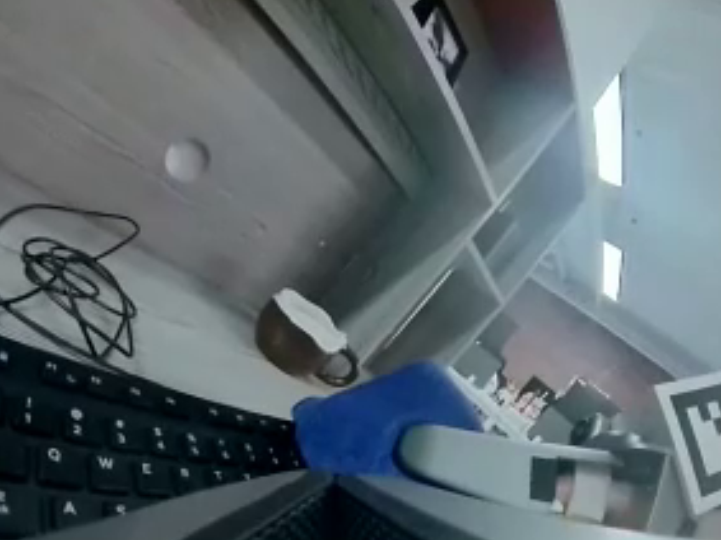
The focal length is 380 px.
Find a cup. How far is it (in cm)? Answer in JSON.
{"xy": [299, 340], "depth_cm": 40.7}
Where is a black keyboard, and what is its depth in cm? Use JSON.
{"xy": [39, 439], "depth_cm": 11.1}
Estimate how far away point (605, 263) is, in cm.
371.9
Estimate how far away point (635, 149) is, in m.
2.35
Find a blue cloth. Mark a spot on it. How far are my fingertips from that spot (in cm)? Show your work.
Where the fingertips would meet: pixel (354, 466), depth ~ 11.0 cm
Blue cloth: pixel (350, 431), depth ~ 19.7 cm
Ahead = object depth - fingertip depth = 19.7 - 11.0 = 8.7 cm
Right of the fingertips ~ 0.4 cm
Down from the fingertips ~ 2.2 cm
Distance = sqrt(ahead**2 + right**2 + down**2) = sqrt(8.7**2 + 0.4**2 + 2.2**2) = 9.0 cm
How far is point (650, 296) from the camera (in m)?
3.63
